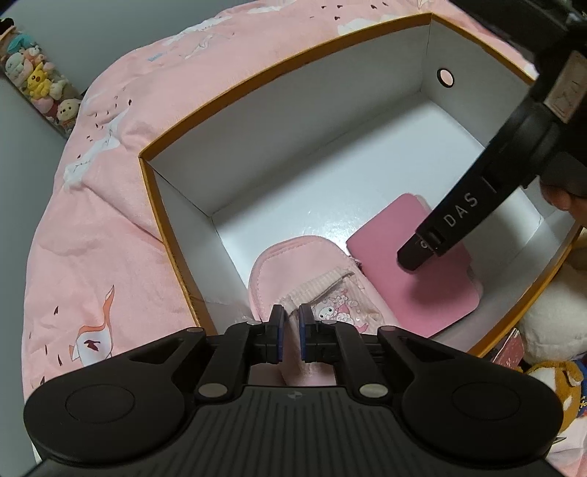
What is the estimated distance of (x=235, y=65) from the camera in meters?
0.264

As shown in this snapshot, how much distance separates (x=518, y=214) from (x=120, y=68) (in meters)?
0.904

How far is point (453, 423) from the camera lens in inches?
1.65

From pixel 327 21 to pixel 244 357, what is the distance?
0.441 metres

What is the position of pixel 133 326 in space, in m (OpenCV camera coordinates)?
(-0.142, 0.071, 0.203)

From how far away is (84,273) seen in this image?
0.797 ft

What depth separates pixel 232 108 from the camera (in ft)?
0.546

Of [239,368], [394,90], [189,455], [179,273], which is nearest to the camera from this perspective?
[189,455]

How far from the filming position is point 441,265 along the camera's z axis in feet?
0.565

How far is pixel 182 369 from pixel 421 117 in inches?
11.38

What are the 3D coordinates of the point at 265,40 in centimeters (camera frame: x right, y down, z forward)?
(-3.8, -26.1, 27.6)

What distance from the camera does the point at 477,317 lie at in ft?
0.530

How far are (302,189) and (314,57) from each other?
0.113 m

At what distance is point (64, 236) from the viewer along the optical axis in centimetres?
27.6

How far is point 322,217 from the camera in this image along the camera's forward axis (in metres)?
0.223

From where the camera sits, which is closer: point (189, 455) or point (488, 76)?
point (189, 455)

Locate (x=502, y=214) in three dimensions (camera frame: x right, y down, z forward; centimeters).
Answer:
(18.4, -2.8, 19.2)

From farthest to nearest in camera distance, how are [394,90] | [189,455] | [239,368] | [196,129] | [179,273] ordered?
[394,90] → [196,129] → [179,273] → [239,368] → [189,455]

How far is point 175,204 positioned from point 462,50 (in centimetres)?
26.8

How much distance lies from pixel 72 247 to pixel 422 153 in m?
0.413

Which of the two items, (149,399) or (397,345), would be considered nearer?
(149,399)

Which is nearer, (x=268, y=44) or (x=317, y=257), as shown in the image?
(x=317, y=257)

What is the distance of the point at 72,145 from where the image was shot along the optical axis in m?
0.434
